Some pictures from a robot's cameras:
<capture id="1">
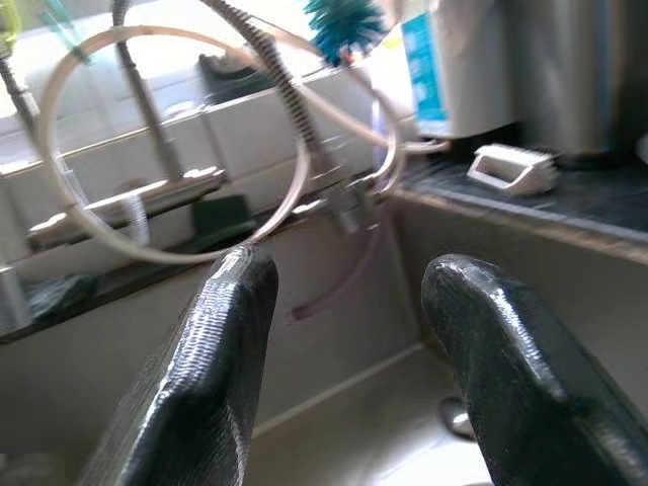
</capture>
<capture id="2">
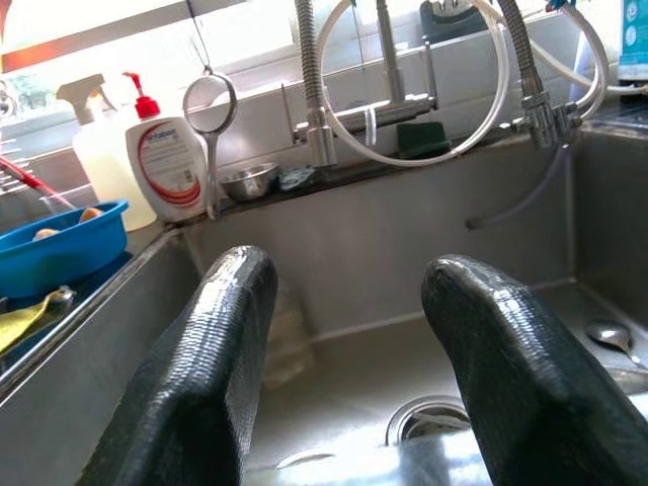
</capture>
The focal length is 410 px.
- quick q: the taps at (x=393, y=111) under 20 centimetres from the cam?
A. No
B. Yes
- A
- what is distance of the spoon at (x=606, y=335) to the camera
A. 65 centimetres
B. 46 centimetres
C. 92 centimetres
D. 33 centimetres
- B
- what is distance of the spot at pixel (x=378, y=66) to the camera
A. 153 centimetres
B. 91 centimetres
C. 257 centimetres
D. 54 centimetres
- D
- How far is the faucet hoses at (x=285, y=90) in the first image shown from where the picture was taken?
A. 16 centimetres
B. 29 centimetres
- B
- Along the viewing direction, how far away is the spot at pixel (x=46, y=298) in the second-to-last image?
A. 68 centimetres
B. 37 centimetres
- B
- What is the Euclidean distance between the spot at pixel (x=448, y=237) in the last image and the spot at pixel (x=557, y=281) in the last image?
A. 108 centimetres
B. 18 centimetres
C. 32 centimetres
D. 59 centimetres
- B
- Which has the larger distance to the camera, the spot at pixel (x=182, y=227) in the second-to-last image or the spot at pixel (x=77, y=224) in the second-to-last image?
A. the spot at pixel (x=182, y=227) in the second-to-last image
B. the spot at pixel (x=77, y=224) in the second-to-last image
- A
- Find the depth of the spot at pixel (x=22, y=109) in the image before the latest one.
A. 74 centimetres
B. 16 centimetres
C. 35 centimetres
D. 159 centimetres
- C
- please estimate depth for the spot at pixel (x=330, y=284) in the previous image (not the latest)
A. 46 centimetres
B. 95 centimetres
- A
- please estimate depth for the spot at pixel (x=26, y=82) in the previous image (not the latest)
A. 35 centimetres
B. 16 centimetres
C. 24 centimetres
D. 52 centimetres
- A
